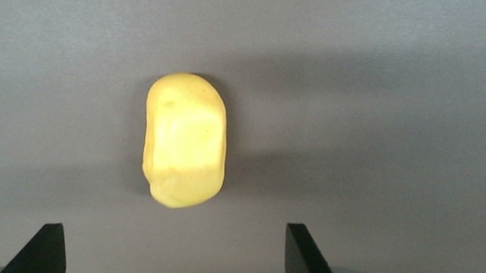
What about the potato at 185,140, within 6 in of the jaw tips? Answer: yes
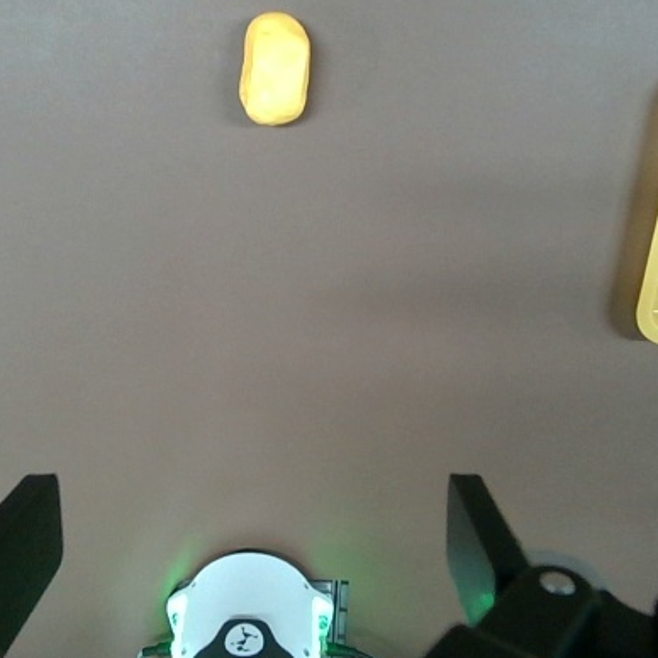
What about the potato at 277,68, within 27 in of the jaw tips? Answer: yes
